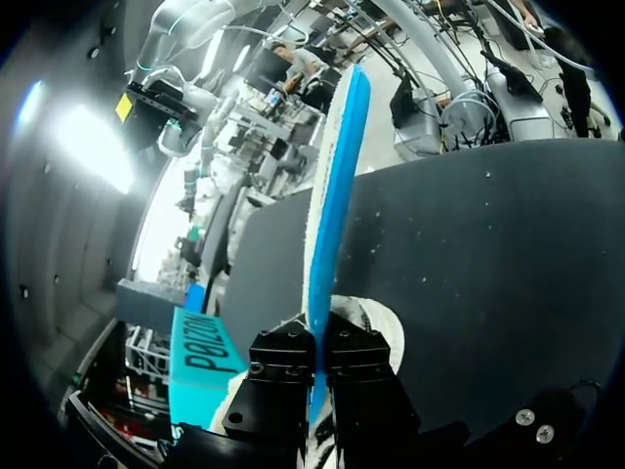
The distance between the lens and the point at column 282, row 228 is 0.414 metres.
The distance between the camera and the point at column 260, row 290 comes out to 0.398 metres.
Of the point at column 312, row 284 and the point at column 432, row 227, nearest the camera position is the point at column 312, row 284.
The point at column 250, row 79 and the point at column 260, row 290 are 2.225 metres apart.
The image puts the point at column 216, row 85 at a depth of 3.651 metres.
In this image, the depth of the point at column 433, row 141 is roughly 0.724 metres.
